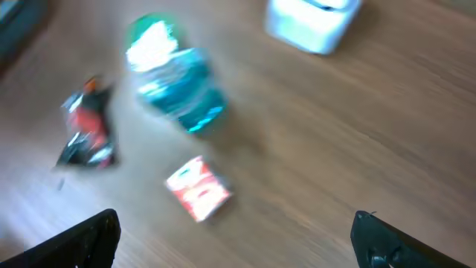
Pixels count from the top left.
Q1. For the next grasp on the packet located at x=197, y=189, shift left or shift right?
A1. left

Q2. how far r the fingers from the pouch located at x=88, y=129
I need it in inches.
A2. 13.5 in

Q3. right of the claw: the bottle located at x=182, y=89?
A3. no

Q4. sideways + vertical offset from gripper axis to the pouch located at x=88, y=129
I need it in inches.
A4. left 8.7 in; down 2.8 in

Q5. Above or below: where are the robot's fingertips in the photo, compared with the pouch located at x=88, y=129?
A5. below

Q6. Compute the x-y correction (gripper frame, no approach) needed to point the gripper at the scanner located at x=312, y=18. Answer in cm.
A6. right 9.8 cm; up 7.7 cm

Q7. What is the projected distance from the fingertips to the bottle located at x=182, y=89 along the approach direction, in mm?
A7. 162 mm

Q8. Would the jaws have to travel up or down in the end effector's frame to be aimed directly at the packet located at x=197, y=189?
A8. down

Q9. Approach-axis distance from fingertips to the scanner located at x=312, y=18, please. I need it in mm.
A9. 274 mm

